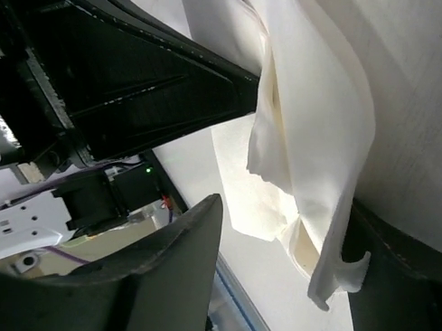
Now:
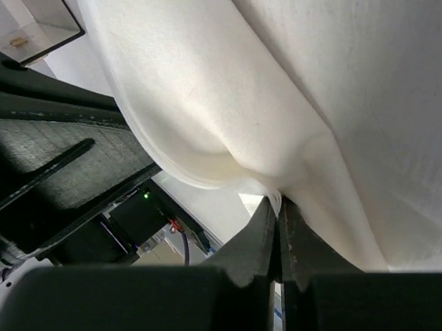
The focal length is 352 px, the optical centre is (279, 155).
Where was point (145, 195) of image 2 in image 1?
[148, 170]
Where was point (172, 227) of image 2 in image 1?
[163, 203]
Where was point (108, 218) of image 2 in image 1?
[110, 181]
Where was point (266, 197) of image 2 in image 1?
moved
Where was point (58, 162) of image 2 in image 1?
moved
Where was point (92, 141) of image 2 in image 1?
moved
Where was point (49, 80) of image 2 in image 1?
moved
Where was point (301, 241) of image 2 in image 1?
on the gripper
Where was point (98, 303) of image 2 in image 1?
on the gripper
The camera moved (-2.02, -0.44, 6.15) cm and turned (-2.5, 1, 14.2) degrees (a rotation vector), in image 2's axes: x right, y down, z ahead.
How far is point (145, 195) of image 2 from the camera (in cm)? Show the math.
Same point in image 1: (148, 170)
Lens distortion: small
Without the rotation = (148, 170) rotated by (2.5, -1, -14.2) degrees = (147, 187)
Disparity in y = 187 - 195 = -8 px, too small to triangulate
Estimated depth ~ 47.0 cm
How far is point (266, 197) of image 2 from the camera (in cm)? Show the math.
Same point in image 1: it moved, so can't triangulate
Estimated depth ~ 13.8 cm
